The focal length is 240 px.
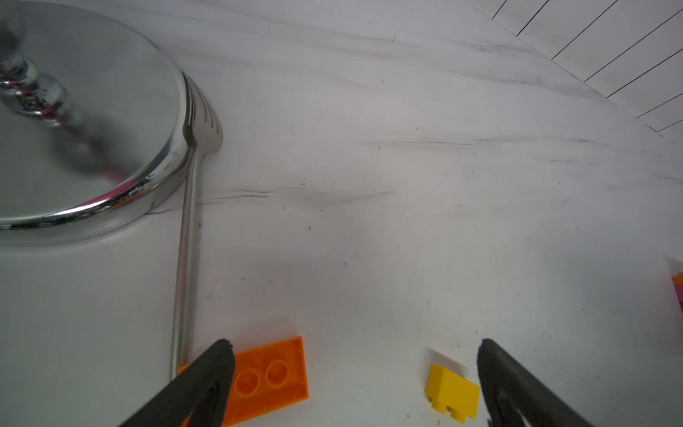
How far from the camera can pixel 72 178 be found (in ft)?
0.42

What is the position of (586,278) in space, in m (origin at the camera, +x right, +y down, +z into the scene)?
(0.250, 0.065, 0.258)

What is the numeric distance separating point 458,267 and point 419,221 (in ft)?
0.17

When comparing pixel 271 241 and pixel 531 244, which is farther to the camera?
pixel 531 244

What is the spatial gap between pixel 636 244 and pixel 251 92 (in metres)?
0.48

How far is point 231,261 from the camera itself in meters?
0.16

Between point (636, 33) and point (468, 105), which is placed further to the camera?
point (636, 33)

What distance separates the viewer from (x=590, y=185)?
31.3cm

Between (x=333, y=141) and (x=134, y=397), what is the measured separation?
0.20 meters

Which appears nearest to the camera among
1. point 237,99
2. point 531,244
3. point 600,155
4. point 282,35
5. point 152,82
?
point 152,82

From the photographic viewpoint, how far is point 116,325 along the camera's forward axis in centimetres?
13.0

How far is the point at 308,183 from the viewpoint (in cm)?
19.1

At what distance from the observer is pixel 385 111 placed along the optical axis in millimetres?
239

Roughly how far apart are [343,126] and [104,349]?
208 millimetres

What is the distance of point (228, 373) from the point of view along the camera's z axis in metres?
0.09

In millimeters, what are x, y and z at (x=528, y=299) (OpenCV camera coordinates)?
(163, 75, 224)

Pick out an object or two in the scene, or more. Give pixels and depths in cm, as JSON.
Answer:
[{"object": "yellow brick", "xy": [453, 393], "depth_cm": 16.1}, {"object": "orange brick", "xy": [269, 377], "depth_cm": 13.5}, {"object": "fork", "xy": [189, 259], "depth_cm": 15.0}]

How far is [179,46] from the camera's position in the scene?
0.19 metres
